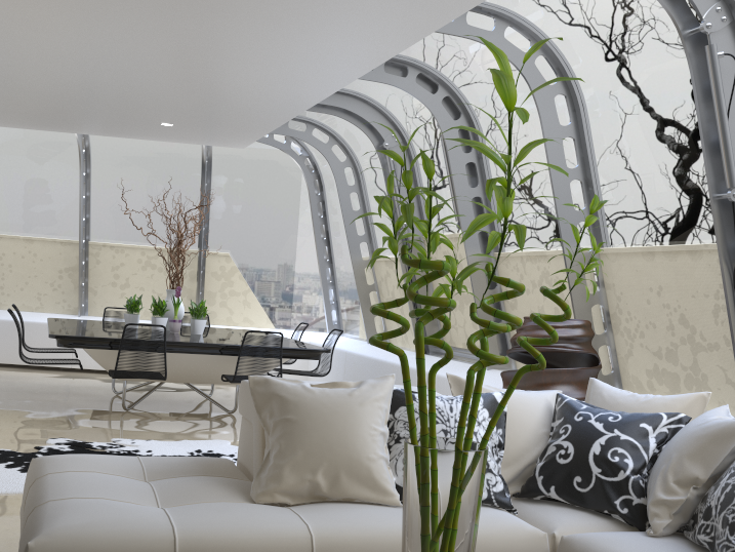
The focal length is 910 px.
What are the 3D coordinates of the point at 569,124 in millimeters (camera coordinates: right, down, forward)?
(1396, -1043, 6323)

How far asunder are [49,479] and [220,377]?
5209 millimetres

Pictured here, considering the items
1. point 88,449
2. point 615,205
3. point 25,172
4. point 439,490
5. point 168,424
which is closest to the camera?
point 439,490

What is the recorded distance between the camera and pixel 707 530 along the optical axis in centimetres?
308

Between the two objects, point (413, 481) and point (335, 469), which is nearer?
point (413, 481)

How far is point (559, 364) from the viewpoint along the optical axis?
19.1ft

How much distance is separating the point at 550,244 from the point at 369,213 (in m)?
4.93

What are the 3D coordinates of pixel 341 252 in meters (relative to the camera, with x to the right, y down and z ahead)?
(-0.34, -0.30, 11.95)

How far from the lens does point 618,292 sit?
6.23 meters

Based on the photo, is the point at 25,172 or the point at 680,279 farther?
the point at 25,172

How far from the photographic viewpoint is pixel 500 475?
3670 mm

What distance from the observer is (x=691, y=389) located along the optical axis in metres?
5.72

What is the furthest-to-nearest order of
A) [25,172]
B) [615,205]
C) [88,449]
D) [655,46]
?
[25,172]
[88,449]
[615,205]
[655,46]

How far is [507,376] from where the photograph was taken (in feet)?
18.0

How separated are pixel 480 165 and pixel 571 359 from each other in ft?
8.26

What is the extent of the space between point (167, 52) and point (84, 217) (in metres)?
5.94

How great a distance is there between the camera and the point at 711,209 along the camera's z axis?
4871mm

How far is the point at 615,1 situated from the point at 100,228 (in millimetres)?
8404

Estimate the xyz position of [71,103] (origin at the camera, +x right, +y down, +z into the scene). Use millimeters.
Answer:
(-2825, -1645, 8728)

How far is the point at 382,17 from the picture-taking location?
17.6 ft

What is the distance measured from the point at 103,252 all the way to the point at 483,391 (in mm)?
9115

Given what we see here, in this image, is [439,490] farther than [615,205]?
No

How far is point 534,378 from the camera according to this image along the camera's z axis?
17.5 feet
